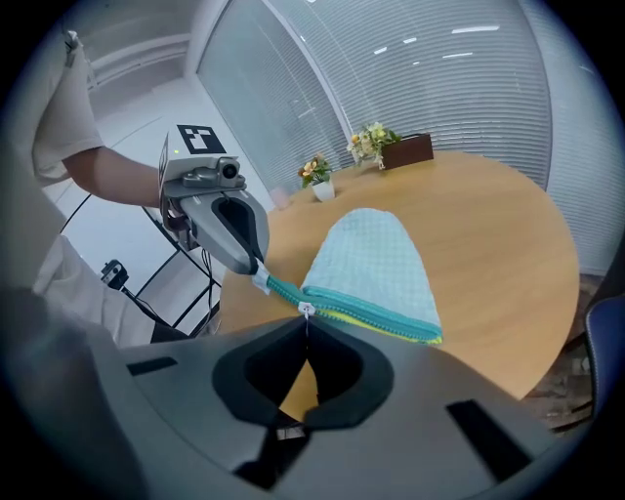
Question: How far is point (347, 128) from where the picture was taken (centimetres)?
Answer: 70.6

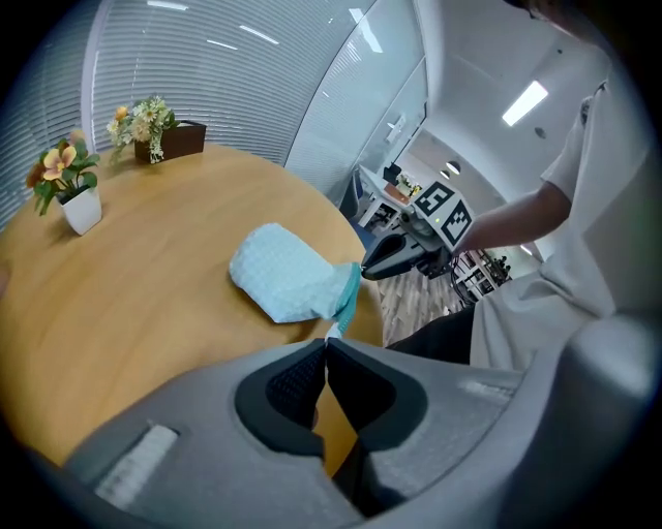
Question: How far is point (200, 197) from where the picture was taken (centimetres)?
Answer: 26.0

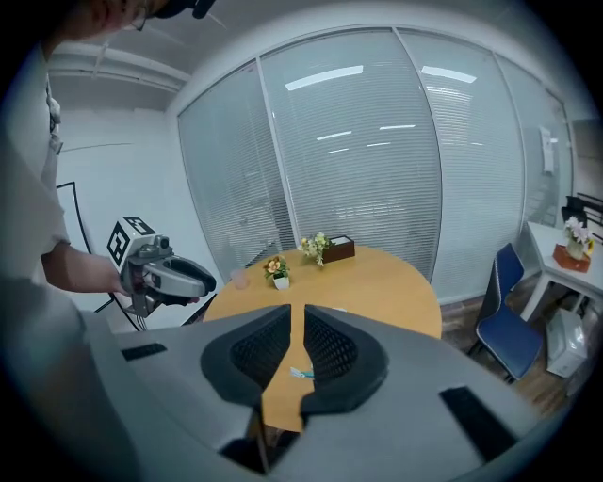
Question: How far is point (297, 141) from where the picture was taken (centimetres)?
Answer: 87.3

